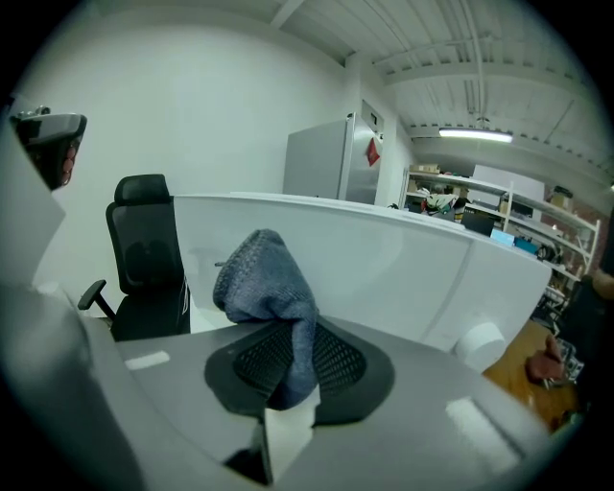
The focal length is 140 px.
Prompt: depth from camera for the surface at <323, 132>
Answer in cm. Tell me briefly.
Response: About 74.3 cm from the camera.

Prompt: what is distance of the surface at <220, 152> to the camera
Answer in cm. Tell me briefly.
Response: 81.1 cm.

Prompt: please estimate depth for the surface at <354, 114>
Answer in cm. Tell me briefly.
Response: Maybe 58.9 cm.

